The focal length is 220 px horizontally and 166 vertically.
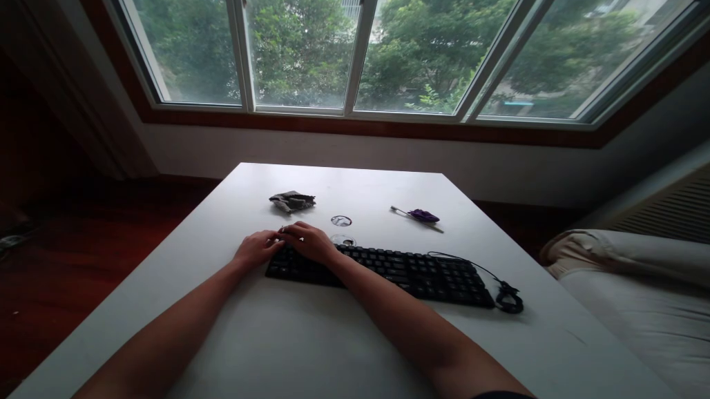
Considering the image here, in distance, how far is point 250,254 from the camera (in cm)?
40.2

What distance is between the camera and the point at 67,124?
3.726ft

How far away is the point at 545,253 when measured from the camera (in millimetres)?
1669

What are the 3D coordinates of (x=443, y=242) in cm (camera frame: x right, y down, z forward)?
(21.8, 15.1, 63.5)

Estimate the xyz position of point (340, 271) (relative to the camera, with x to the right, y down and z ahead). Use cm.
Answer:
(-2.9, 18.0, 40.4)

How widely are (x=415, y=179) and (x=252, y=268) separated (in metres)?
0.830

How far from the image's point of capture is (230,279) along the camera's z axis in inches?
13.90

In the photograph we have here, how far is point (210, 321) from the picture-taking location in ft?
1.009

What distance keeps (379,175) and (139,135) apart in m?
2.101

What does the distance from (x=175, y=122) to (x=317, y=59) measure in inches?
241.71

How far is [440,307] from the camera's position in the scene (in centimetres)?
44.7

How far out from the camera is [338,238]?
57.2 centimetres

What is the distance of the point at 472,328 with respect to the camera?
1.421 feet

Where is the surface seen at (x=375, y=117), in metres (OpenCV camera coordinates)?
(0.128, -0.762, 1.611)

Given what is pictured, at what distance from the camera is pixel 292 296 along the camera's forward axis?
388 millimetres

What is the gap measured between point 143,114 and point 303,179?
5.588ft

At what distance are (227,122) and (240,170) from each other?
49.12 inches
